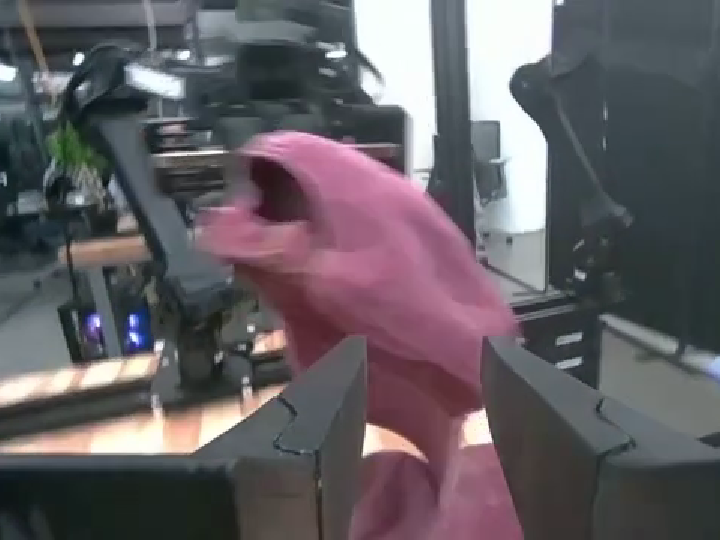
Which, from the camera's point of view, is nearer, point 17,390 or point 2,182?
point 17,390

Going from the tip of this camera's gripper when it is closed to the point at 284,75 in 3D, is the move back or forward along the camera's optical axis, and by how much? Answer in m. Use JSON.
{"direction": "forward", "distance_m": 0.227}

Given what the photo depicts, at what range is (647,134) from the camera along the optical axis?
2297mm

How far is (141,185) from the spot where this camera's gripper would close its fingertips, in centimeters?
55.8

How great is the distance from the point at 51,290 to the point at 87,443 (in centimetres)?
447.5

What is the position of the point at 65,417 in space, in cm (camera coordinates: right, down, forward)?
(-35.6, 17.9, 59.8)

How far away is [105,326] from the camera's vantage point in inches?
78.63

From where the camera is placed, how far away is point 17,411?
24.35 inches

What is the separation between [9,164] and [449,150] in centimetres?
456.3

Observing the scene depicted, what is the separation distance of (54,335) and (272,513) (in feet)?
12.27

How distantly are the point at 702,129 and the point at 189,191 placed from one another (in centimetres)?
236.7

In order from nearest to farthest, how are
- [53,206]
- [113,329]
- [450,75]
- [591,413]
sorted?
[591,413], [450,75], [113,329], [53,206]

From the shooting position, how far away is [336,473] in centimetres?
7.1

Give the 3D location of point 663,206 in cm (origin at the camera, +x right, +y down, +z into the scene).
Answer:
(148.2, -31.1, 228.9)

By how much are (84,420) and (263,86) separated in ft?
1.59

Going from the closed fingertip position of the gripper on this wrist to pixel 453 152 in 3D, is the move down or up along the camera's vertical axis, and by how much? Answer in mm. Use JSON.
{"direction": "up", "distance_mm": 172}

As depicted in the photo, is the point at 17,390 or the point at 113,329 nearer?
the point at 17,390

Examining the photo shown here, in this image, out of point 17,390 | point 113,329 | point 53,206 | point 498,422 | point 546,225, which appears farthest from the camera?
point 53,206

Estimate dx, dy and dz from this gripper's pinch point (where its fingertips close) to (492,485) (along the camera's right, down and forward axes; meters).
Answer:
(0.079, 0.133, 0.230)

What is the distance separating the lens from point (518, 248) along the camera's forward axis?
13.314 ft

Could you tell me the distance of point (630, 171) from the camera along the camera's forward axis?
2.44m

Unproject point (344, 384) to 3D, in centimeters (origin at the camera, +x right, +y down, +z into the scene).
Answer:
(-0.2, 1.9, 7.9)

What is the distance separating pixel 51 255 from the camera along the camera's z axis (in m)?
4.57

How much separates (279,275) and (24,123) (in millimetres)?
4842

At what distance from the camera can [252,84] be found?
1.115 feet

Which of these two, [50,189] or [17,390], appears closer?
[17,390]

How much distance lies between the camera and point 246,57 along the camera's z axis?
331mm
